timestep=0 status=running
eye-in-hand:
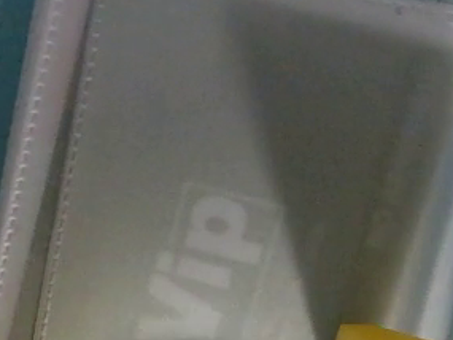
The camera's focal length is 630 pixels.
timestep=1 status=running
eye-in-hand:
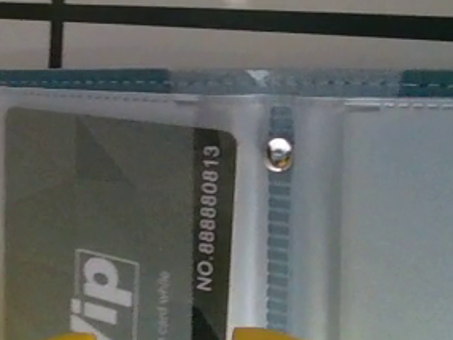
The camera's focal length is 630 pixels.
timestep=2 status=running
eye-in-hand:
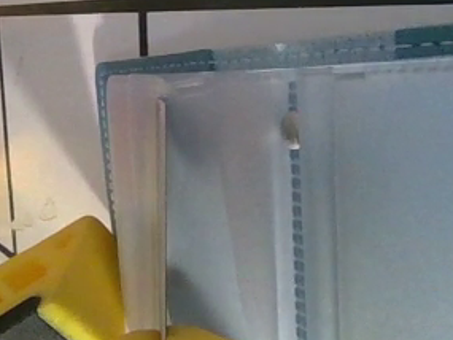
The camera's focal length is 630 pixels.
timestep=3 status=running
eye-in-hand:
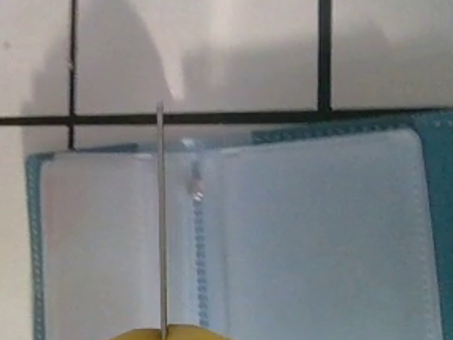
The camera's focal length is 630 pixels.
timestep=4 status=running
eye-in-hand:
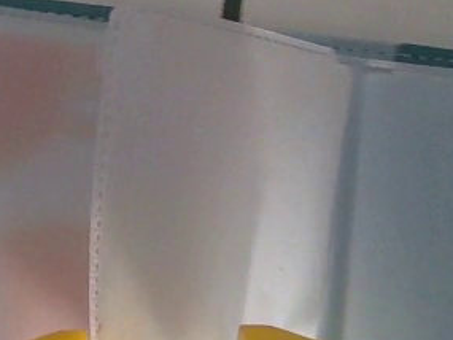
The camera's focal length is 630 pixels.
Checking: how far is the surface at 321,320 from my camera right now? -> Its depth is about 13 centimetres.
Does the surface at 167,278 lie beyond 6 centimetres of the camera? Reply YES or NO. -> YES.
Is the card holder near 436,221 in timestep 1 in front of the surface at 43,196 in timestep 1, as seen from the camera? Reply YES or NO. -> YES.
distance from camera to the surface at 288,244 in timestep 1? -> I'd estimate 11 centimetres.
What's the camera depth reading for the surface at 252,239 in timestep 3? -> Close to 17 centimetres.
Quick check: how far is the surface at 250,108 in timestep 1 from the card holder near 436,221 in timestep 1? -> It comes to 3 centimetres.
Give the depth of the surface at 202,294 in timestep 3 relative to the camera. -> It's roughly 18 centimetres from the lens.
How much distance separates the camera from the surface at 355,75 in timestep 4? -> I'd say 13 centimetres.
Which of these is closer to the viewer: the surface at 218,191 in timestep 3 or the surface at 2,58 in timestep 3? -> The surface at 218,191 in timestep 3 is the nearer one.
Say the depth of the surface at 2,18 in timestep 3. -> The depth is 25 centimetres.
